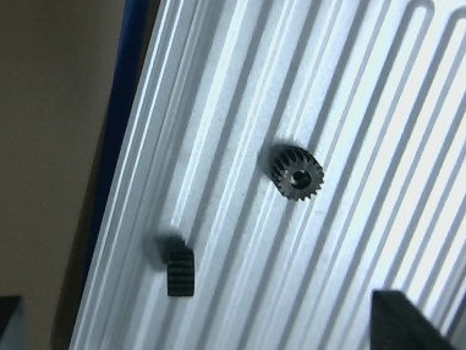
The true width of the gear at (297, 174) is 23 mm.
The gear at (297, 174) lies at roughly 251 mm from the camera.
